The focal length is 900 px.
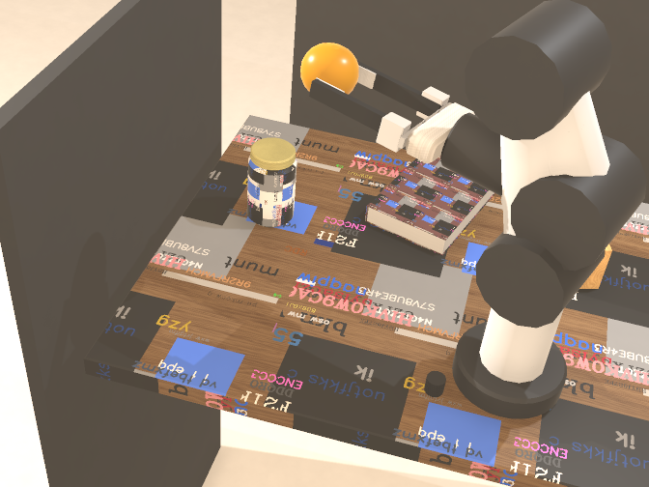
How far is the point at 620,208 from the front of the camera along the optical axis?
87.6 cm

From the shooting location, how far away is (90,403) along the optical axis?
4.149ft

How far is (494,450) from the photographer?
39.51 inches

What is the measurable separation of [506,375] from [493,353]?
0.031 meters

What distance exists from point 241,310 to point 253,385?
0.409 ft

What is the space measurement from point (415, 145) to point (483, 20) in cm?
74.0

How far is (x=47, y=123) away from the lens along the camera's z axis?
966 millimetres

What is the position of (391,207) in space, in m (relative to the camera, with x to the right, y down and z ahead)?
(0.096, -0.052, 1.289)

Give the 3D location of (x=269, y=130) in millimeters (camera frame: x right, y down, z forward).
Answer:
(-89, -183, 1470)

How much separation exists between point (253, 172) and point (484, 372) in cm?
41.5

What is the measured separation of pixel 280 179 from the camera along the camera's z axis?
122.1cm

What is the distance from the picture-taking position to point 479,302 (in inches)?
46.84

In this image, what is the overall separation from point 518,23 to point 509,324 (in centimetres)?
33.6

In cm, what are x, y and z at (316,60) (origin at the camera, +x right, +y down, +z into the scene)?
(-0.9, -20.2, 99.5)

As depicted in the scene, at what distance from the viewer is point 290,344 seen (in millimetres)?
1107

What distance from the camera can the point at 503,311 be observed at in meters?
0.963

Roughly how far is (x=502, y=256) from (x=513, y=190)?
72 millimetres

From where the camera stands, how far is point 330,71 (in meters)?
0.991
